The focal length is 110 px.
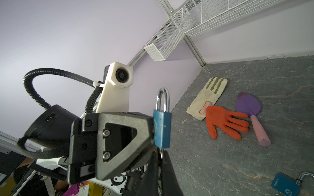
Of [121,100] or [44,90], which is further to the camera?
[44,90]

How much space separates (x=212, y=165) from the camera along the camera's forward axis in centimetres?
38.4

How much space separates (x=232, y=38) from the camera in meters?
0.575

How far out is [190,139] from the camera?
51.2cm

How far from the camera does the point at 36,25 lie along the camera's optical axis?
480 mm

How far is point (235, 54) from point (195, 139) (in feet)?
1.637

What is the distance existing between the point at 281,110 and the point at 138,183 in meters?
0.492

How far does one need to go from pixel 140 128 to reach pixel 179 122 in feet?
1.853

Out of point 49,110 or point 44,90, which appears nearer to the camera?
point 49,110

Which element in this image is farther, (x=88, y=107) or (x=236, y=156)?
(x=236, y=156)

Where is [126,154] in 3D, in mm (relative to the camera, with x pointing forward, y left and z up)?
(98, 29, -51)

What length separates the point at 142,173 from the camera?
6.9 centimetres

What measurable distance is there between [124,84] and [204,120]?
1.517ft

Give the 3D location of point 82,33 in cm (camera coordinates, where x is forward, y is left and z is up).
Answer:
(54.7, 38.0, 28.2)

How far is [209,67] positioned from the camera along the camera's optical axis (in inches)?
29.75

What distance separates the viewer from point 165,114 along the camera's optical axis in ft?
0.279

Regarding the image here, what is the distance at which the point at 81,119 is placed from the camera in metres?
0.131

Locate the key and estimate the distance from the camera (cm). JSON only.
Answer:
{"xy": [161, 152], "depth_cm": 8.7}
